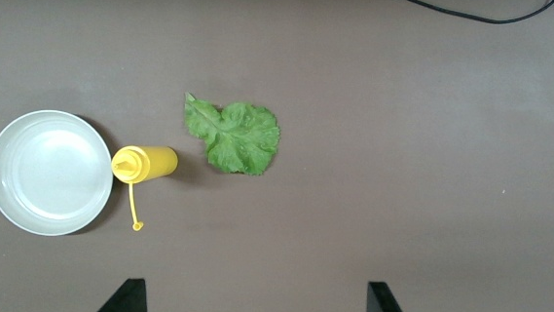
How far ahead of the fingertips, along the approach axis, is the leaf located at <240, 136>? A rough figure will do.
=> 44 cm forward.
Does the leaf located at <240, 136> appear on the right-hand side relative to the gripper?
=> No
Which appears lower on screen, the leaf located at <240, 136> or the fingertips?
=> The fingertips.
